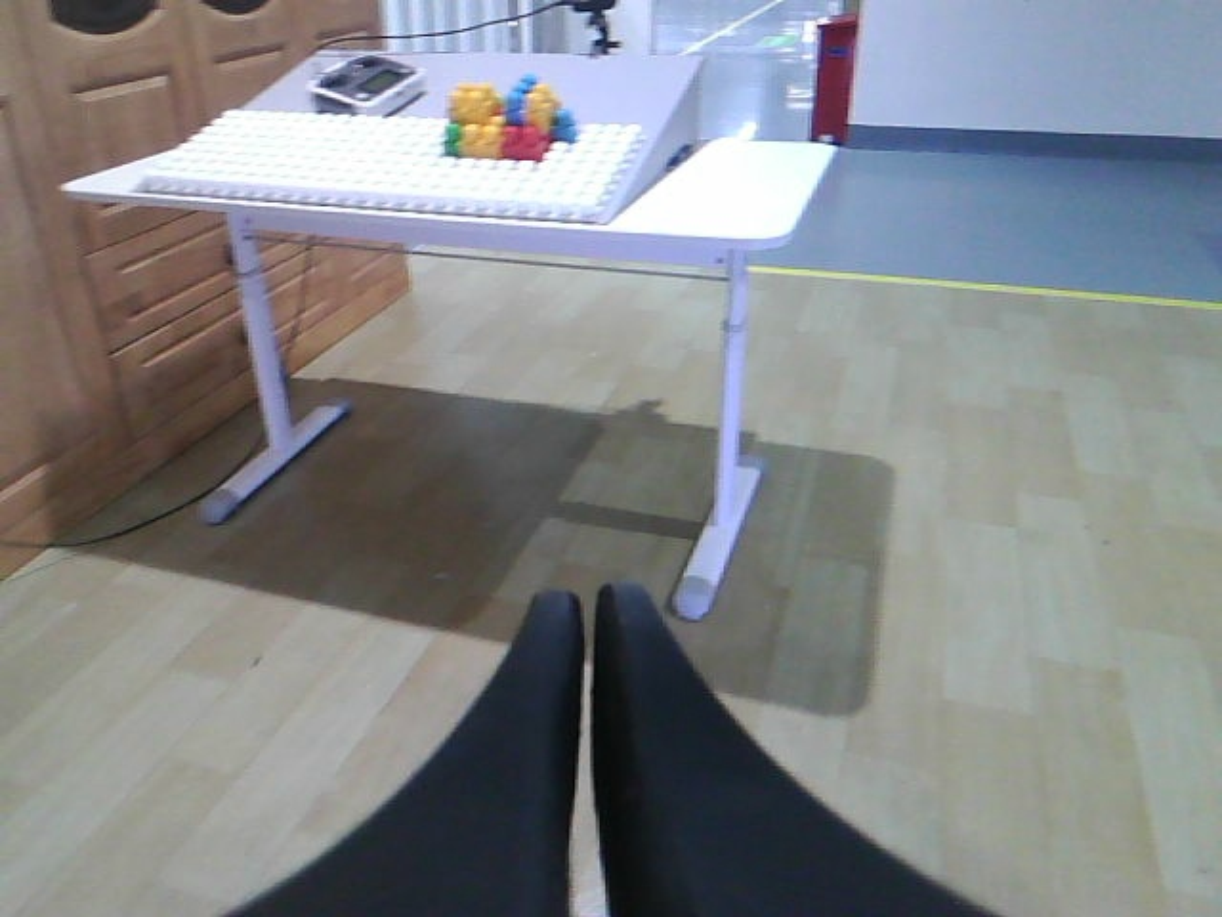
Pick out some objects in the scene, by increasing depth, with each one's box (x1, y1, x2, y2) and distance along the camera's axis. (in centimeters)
- gray electronic device: [309, 55, 426, 117], 157.6 cm
- wooden cabinet: [0, 0, 407, 541], 183.8 cm

